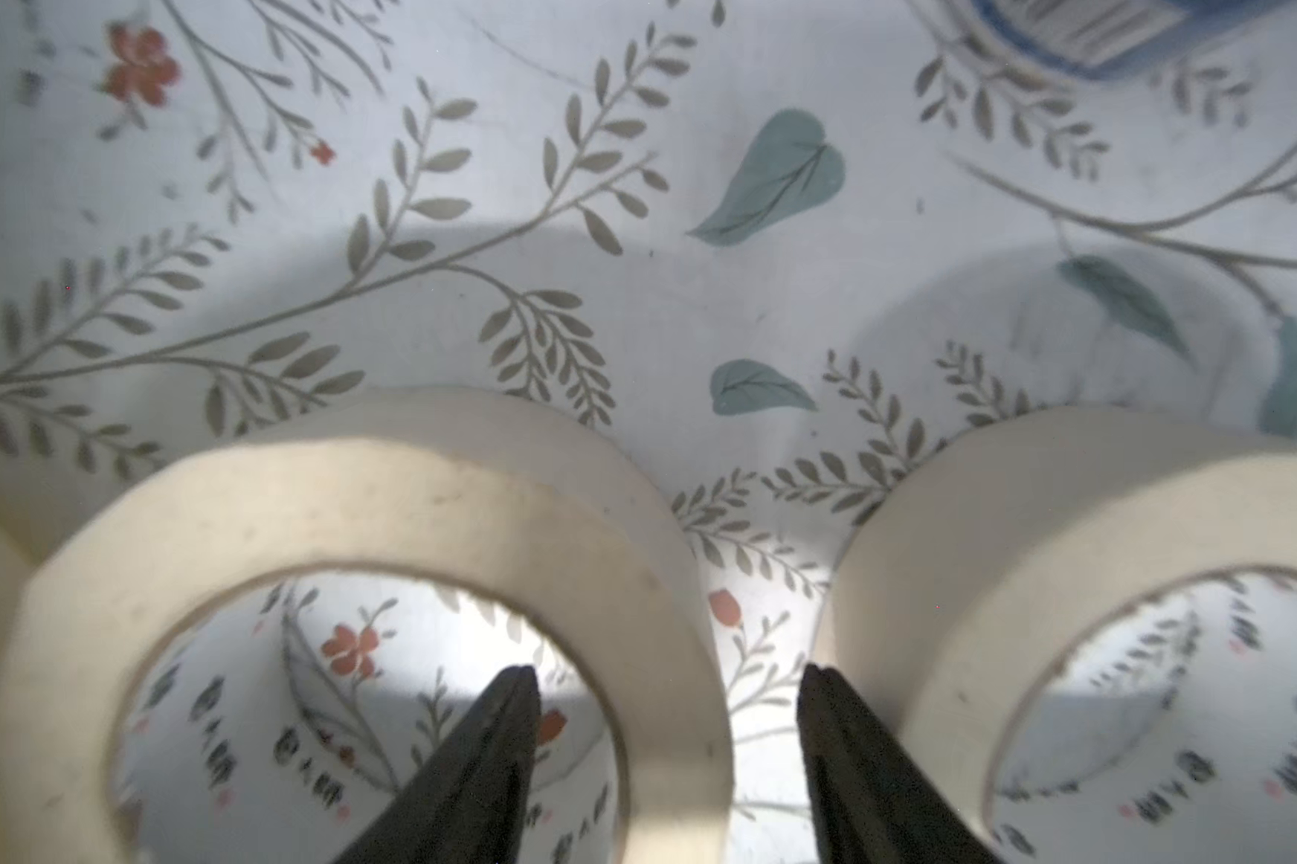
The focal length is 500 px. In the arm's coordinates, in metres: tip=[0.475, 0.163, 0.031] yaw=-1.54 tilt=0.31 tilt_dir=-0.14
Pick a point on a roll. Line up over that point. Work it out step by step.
Roll: at (369, 497)
Where the gripper would land: (677, 695)
Error right in the image ≈ -0.044 m
Error up in the image ≈ 0.043 m
Image right, in the arm's axes = (cos(yaw), sin(yaw)) = (cos(-1.54), sin(-1.54)) = (0.031, -1.000)
Image up, in the arm's axes = (-sin(yaw), cos(yaw)) = (1.000, 0.031)
Move = error right × image right + error up × image up = -0.044 × (0.031, -1.000) + 0.043 × (1.000, 0.031) = (0.042, 0.045) m
Goal = tip + move = (0.475, 0.163) + (0.042, 0.045) = (0.517, 0.208) m
Distance to move = √(0.042² + 0.045²) = 0.062 m
Lined up before moving (within 0.02 m)? 0.062 ≥ 0.02, so no
